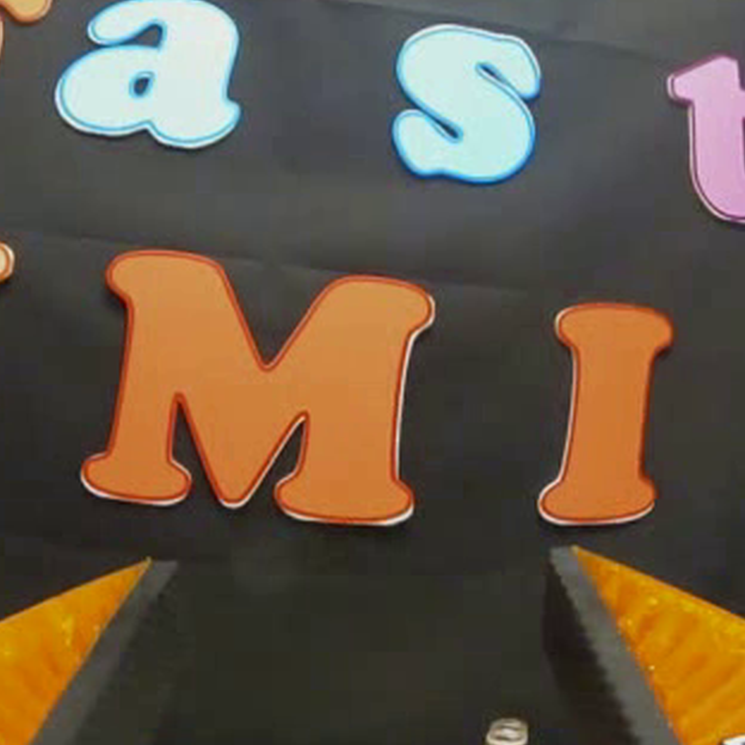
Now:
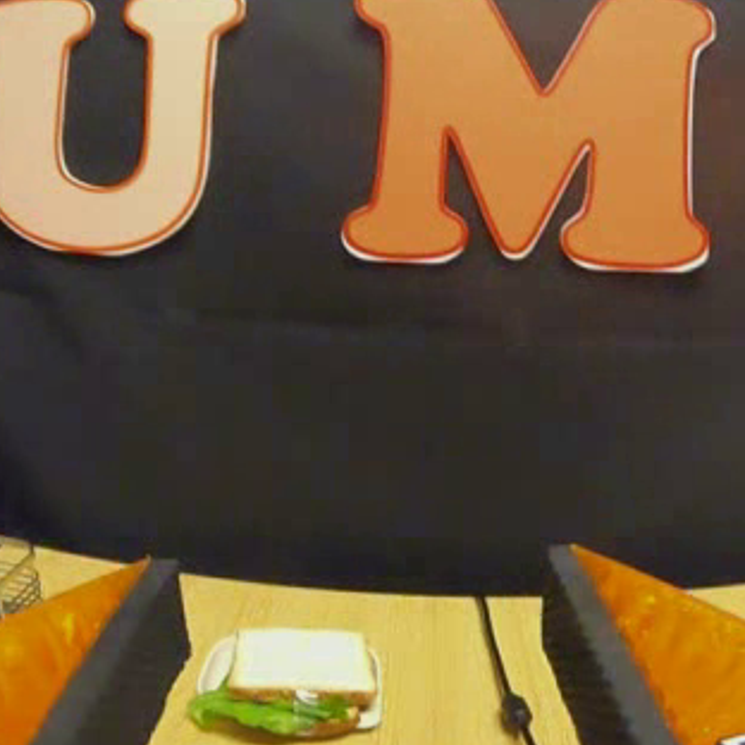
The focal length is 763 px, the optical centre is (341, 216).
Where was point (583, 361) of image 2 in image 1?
[291, 594]
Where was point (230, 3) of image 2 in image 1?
[1, 258]
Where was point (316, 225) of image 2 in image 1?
[60, 461]
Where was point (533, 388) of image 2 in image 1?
[245, 613]
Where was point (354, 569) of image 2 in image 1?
hidden
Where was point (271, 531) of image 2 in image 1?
hidden
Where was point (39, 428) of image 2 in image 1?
out of view
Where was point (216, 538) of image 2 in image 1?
out of view
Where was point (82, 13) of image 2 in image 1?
out of view
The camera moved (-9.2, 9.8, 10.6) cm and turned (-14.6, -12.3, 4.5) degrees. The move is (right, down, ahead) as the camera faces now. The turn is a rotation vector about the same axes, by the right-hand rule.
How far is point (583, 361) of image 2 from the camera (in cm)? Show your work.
In image 1: (291, 594)
Lens distortion: too large to triangulate
Depth by eye ≈ 69.5 cm
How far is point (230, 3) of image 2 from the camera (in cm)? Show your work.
In image 1: (1, 258)
Lens distortion: too large to triangulate
Depth by eye ≈ 73.6 cm
